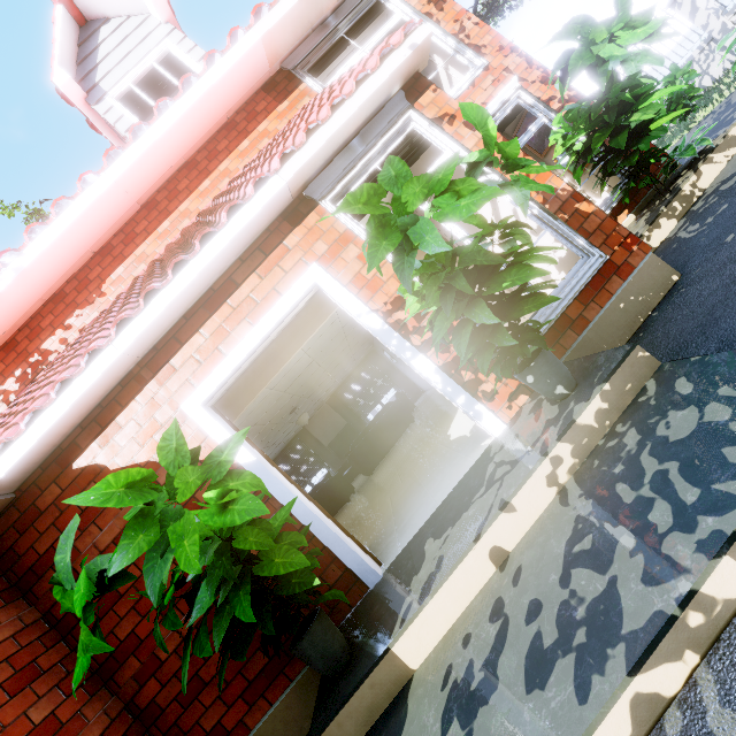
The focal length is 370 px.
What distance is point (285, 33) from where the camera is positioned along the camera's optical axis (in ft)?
18.7

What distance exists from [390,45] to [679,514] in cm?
407

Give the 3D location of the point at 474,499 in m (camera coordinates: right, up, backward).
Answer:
(0.74, -0.92, -2.57)

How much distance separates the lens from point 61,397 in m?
3.01

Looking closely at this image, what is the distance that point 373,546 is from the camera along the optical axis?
3.94 m

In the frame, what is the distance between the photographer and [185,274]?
3.12 metres

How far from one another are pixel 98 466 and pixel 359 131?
3896 millimetres

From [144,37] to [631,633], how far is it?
928 centimetres

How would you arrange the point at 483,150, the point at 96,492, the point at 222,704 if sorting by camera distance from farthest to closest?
the point at 222,704 → the point at 483,150 → the point at 96,492

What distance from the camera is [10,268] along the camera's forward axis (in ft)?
16.5

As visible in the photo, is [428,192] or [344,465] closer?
[428,192]

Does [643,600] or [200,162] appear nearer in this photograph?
[643,600]

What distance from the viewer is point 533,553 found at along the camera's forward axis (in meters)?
1.95

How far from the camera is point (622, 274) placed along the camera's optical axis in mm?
3340

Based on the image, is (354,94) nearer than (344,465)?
Yes

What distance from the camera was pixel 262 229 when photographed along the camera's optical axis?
342 cm

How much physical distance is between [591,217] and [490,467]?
2515 mm

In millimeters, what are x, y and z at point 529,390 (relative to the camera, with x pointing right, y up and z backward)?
(1415, -196, -3223)

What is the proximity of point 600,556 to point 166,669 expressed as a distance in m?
3.42

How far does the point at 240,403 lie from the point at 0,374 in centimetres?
365

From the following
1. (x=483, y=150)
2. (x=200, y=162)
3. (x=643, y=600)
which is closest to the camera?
(x=643, y=600)

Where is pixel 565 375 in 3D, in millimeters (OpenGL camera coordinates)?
(1333, -51, -2486)

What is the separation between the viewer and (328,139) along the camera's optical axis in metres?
3.27
